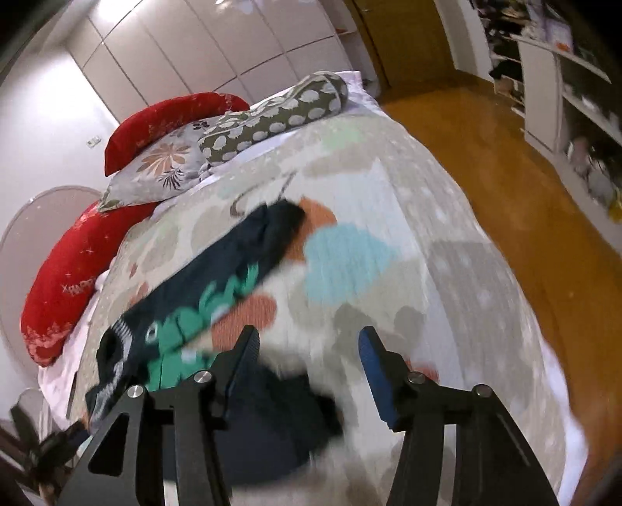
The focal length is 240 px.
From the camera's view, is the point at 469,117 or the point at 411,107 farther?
the point at 411,107

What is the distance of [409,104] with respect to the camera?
1.563 meters

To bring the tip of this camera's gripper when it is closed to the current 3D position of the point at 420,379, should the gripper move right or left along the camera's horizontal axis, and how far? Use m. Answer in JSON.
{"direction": "right", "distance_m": 0.039}

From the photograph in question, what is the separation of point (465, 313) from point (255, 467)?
0.202 meters

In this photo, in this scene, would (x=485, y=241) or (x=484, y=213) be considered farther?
(x=484, y=213)

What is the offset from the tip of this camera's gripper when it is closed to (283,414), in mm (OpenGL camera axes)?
(-19, -74, -26)

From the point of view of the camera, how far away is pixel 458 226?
0.202 meters

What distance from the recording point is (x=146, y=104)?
4.749 ft

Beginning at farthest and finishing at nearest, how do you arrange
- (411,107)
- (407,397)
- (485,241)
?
(411,107) → (485,241) → (407,397)

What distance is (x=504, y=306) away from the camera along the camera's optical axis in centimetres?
14.5

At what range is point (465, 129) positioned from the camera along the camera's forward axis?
112.7 centimetres

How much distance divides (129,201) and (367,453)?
0.860 metres

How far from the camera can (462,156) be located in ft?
3.316

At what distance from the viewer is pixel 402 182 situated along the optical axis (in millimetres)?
248

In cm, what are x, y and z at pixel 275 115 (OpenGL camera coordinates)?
(-7.7, 36.5, -48.8)

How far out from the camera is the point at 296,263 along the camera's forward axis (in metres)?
0.249

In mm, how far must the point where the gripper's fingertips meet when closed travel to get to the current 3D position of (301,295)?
95

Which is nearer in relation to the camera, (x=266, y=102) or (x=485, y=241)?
(x=485, y=241)

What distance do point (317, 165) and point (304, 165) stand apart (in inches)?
1.03

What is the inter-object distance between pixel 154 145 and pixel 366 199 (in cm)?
77.9

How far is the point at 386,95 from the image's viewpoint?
183.2 centimetres

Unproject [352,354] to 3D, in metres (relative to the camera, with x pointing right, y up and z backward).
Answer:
(0.035, -0.067, -0.174)

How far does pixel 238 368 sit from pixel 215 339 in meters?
0.177

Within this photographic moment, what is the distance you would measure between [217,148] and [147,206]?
1.112 ft

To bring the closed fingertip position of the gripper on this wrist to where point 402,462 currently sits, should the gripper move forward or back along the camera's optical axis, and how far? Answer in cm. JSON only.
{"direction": "back", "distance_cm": 8.5}

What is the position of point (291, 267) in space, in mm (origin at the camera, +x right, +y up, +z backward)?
(-17, 0, -248)

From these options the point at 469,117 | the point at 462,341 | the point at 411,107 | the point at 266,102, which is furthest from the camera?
the point at 411,107
